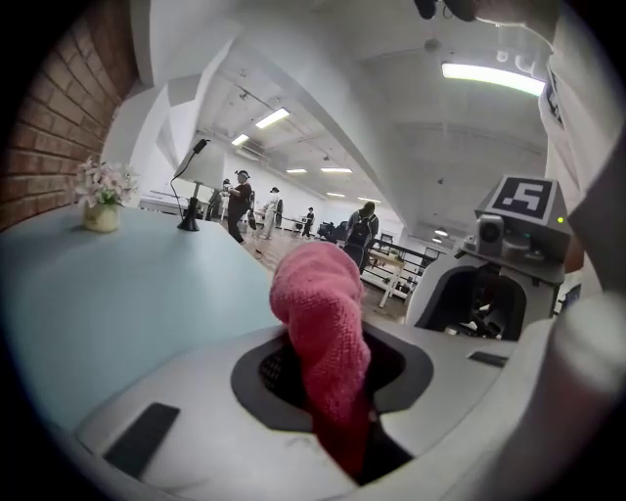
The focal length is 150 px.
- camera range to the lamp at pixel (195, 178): 41.0 centimetres
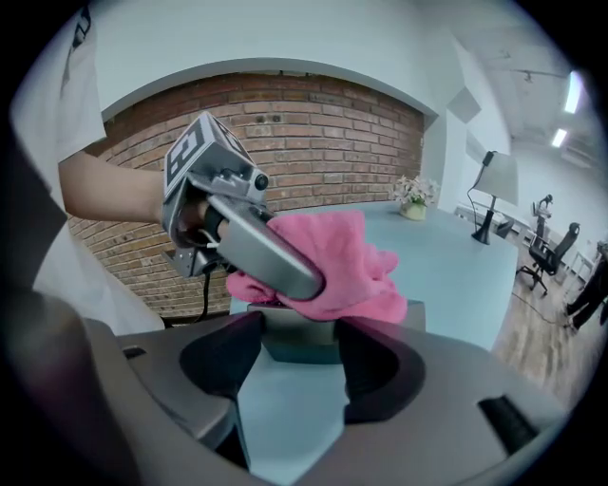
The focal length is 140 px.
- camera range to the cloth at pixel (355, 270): 9.7 centimetres
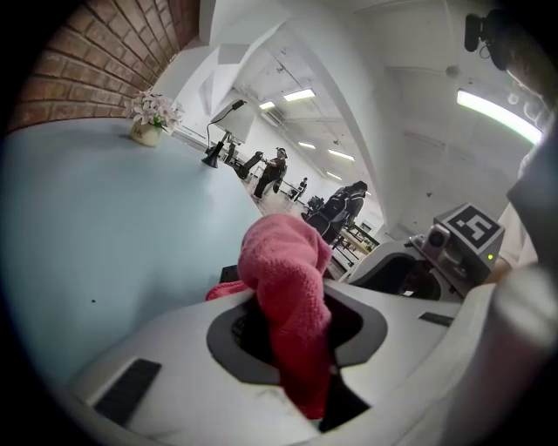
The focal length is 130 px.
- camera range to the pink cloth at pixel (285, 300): 6.8 centimetres
